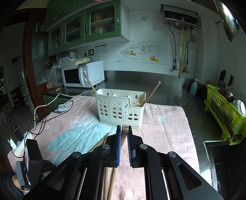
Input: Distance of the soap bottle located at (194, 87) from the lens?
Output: about 73.0 centimetres
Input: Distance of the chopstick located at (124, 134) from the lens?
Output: about 11.4 centimetres
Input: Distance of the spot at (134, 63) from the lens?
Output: about 100.1 centimetres
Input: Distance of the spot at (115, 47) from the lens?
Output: about 96.6 centimetres
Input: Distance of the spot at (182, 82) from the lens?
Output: about 90.2 centimetres
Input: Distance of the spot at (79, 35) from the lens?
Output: about 69.4 centimetres
